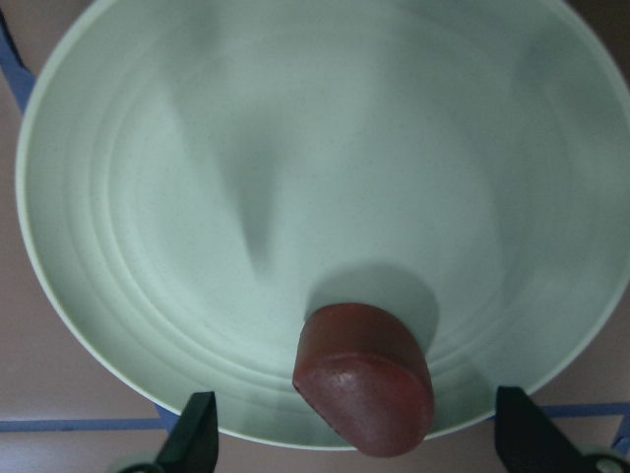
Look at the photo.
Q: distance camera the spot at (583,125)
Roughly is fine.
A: Around 0.13 m.
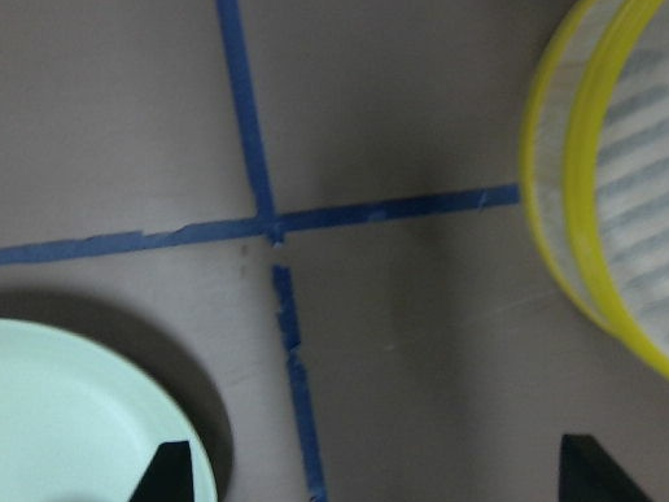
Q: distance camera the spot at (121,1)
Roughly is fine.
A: Around 0.26 m.
